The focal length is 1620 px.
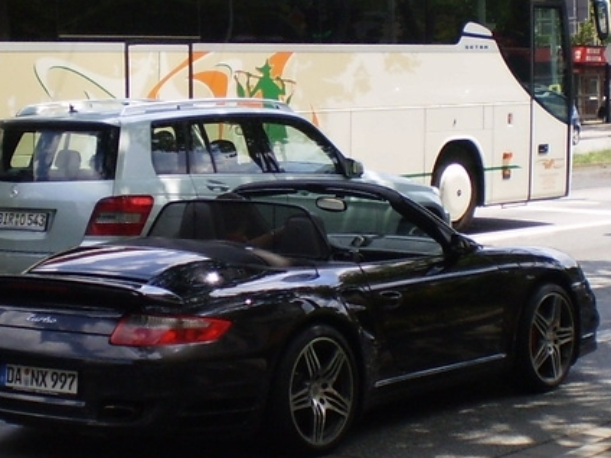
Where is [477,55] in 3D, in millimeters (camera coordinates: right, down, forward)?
(2259, -2279, 21330)

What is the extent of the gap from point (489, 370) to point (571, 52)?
576 inches

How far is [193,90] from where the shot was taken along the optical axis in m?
17.0

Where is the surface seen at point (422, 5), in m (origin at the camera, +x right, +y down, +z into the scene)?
(1.47, -2.80, 20.31)

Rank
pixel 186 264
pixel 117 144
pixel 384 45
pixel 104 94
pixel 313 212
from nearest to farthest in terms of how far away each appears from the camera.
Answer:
pixel 186 264 → pixel 313 212 → pixel 117 144 → pixel 104 94 → pixel 384 45

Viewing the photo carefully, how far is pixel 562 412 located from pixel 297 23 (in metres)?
9.72

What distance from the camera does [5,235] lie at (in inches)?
500

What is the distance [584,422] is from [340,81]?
34.2ft

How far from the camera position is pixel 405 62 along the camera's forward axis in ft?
65.7

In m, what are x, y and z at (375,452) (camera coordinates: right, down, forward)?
(0.36, 1.15, 8.34)

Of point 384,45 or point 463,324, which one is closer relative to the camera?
point 463,324

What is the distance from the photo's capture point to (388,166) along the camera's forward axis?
1973 centimetres

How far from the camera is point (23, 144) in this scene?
42.0ft

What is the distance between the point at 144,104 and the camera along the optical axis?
13076 millimetres

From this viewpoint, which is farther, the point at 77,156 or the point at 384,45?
the point at 384,45

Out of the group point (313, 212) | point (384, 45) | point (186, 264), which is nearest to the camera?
point (186, 264)

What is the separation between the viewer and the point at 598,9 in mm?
23002

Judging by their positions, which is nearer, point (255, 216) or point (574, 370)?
point (255, 216)

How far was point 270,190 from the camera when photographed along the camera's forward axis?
9584 mm

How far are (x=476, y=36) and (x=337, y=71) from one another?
3.13 metres

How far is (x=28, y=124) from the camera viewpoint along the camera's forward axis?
12765 mm

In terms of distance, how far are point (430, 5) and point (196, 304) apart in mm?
13327

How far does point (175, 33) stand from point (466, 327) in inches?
325
